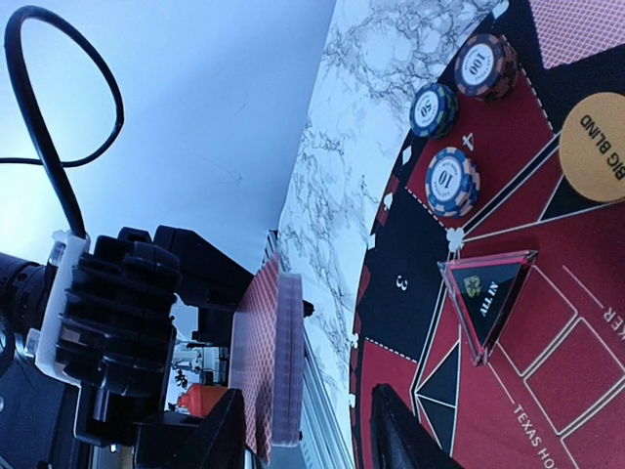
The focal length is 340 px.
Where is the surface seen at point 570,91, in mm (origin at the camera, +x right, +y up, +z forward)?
(129, 68, 118)

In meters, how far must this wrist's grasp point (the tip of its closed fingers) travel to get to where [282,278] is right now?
0.04

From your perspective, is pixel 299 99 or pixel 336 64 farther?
pixel 299 99

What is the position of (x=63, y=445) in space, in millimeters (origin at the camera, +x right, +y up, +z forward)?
(-3276, -2901, 3125)

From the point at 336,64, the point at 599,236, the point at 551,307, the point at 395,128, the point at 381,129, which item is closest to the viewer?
the point at 599,236

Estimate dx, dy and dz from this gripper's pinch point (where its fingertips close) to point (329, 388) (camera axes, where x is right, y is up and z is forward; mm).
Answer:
(27, -124, 257)

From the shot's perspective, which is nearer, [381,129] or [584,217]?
[584,217]

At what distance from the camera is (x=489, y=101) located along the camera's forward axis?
167 millimetres

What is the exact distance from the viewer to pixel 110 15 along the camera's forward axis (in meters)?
0.41

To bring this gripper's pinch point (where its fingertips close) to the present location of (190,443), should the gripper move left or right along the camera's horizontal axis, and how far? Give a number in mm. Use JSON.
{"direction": "left", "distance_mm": 27}

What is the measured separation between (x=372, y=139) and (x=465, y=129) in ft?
0.43

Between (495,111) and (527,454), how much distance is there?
0.619ft

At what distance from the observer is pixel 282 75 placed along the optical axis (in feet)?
1.73

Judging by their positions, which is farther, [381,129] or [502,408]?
[381,129]

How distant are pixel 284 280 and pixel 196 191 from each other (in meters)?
0.55

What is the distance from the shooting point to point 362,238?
0.32 metres

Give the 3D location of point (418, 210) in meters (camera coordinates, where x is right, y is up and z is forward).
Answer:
(0.083, 0.016, 0.237)

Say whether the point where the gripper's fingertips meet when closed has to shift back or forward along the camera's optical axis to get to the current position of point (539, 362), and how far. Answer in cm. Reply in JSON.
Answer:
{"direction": "forward", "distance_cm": 3.2}

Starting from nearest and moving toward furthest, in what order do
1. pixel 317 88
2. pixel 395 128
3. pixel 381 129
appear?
pixel 395 128, pixel 381 129, pixel 317 88

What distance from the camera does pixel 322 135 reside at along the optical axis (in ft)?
1.47

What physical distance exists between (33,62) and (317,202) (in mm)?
557

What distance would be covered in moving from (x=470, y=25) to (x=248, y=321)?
0.24m

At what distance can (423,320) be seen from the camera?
0.22 m

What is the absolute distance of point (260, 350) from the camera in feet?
0.39

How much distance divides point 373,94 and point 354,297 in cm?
20.5

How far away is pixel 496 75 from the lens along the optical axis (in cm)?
14.7

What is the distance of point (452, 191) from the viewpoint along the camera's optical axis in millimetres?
186
